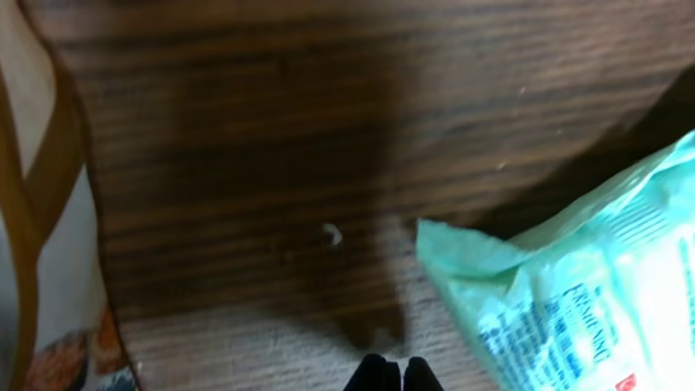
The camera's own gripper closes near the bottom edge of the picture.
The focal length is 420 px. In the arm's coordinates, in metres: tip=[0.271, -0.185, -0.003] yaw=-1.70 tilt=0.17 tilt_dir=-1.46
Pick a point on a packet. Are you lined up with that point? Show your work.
Packet: at (625, 311)
Spot straight below the gripper: (386, 355)
Offset right in the picture ≈ 0.041 m
Offset up in the picture ≈ 0.026 m
Picture right, in the arm's axes = (cos(yaw), sin(yaw)) = (cos(-1.70), sin(-1.70)) = (-0.129, -0.992)
Picture up, in the arm's axes = (-sin(yaw), cos(yaw)) = (0.992, -0.129)
Move = offset right × picture right + offset up × picture up = 0.041 × (-0.129, -0.992) + 0.026 × (0.992, -0.129) = (0.021, -0.044) m
Target = tip + move = (0.271, -0.185) + (0.021, -0.044) = (0.292, -0.229) m
Length of the move = √(0.021² + (-0.044)²) = 0.049 m
Lined up (within 0.02 m)? 0.049 ≥ 0.02, so no
